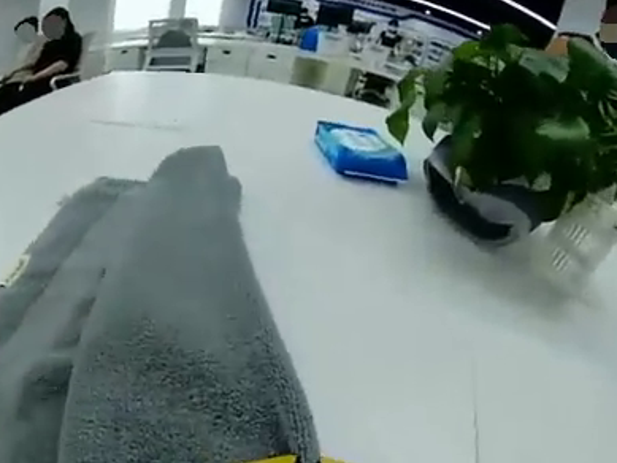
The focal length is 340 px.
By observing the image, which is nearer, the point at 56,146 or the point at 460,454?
the point at 460,454

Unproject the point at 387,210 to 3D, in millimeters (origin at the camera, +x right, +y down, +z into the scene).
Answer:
(98, -29, 410)

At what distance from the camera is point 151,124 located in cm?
54.2

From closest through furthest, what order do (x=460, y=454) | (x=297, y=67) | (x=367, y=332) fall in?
1. (x=460, y=454)
2. (x=367, y=332)
3. (x=297, y=67)

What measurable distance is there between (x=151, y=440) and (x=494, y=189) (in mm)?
400

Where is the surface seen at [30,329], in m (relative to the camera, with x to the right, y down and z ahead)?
(-0.182, 0.052, 0.156)

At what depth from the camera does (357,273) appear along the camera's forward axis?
295mm

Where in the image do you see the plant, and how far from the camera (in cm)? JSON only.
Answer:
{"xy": [517, 118], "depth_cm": 29.1}

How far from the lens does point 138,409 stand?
109 millimetres

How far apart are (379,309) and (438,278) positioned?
0.303ft

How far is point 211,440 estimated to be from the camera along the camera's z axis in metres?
0.103

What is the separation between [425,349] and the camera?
0.236 meters

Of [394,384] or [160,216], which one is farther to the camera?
[160,216]

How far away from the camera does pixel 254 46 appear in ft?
7.914

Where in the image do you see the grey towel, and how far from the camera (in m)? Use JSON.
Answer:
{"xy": [176, 354], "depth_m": 0.132}

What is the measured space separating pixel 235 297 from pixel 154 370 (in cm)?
5.8

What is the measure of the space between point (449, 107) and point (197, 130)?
0.390 m

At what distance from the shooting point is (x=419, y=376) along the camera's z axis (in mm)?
214

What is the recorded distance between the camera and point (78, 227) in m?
0.257
